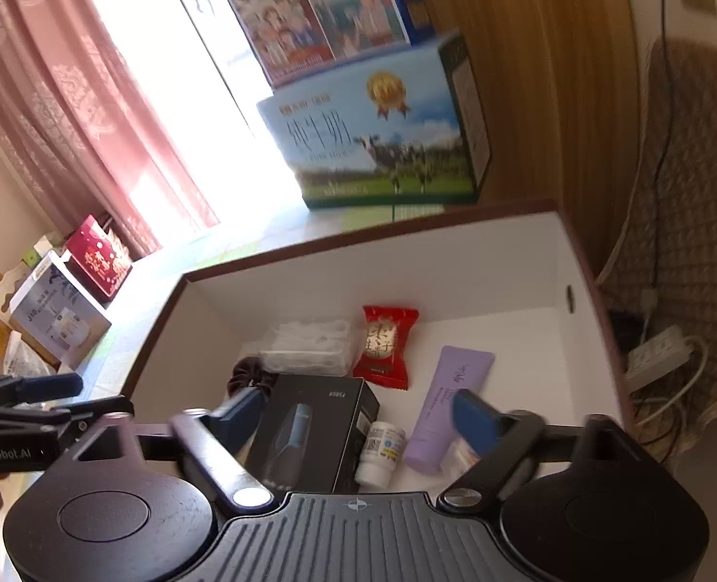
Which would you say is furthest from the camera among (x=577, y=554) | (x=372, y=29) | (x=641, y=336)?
(x=641, y=336)

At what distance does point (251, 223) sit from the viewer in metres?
0.612

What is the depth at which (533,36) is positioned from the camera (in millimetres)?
410

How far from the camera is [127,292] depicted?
2.096 ft

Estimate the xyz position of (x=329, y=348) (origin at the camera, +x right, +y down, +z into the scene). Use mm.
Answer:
(-25, 49, 307)

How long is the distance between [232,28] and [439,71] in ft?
4.558

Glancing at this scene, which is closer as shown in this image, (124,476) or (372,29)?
(124,476)

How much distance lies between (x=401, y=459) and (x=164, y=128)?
4.863 ft

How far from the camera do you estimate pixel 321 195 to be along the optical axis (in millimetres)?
524

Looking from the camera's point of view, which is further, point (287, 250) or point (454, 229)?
point (287, 250)

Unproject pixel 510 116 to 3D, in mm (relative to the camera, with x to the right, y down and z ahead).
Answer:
(254, -296, 517)

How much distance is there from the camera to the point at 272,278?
0.310 metres

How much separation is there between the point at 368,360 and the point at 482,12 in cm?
51.6

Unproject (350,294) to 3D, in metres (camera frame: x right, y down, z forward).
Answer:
(-0.007, 0.003, 0.312)

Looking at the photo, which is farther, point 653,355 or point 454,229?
point 653,355

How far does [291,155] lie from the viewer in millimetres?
485

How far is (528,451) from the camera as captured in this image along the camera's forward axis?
0.070 m

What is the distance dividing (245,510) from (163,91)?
1.617 metres

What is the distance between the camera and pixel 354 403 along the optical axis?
0.249 m

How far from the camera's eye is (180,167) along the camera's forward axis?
134.1 cm

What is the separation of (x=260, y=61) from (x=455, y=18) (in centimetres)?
28.9

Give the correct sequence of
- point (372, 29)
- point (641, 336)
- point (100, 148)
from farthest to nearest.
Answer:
1. point (100, 148)
2. point (641, 336)
3. point (372, 29)

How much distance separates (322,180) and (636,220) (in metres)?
0.562
